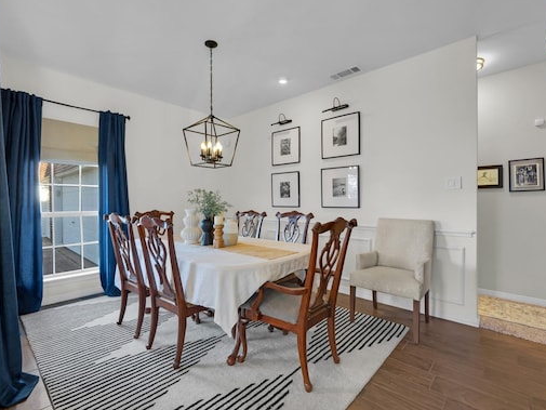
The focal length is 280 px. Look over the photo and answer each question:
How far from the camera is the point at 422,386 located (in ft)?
5.90

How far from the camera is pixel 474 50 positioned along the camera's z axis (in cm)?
269

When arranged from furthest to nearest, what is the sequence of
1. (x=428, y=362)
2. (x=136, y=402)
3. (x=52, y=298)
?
(x=52, y=298)
(x=428, y=362)
(x=136, y=402)

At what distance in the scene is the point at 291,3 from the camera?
2231 millimetres

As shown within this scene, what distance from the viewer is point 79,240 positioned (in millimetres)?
3572

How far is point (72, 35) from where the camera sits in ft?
8.52

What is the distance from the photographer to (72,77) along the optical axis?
3.41 metres

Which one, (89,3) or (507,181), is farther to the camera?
(507,181)

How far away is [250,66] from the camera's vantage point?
3.25 meters

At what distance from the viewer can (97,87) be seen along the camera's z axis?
363 cm

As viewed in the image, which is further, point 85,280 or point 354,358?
point 85,280

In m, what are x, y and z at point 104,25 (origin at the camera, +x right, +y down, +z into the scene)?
(-1.48, -1.57, 2.46)

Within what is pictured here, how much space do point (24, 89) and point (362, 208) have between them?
4086 millimetres

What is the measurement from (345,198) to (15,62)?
4.02m

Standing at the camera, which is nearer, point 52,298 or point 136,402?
point 136,402

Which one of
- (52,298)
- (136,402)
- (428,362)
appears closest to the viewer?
(136,402)

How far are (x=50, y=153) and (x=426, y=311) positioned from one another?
442 cm

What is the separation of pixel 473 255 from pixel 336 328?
1474mm

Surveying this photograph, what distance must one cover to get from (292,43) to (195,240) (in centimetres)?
214

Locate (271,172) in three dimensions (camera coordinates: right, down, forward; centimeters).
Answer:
(-2, -51, 448)

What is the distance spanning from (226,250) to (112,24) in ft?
7.23

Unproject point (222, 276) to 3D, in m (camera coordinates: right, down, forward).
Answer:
(-0.32, 0.45, 1.76)

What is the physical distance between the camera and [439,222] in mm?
2911
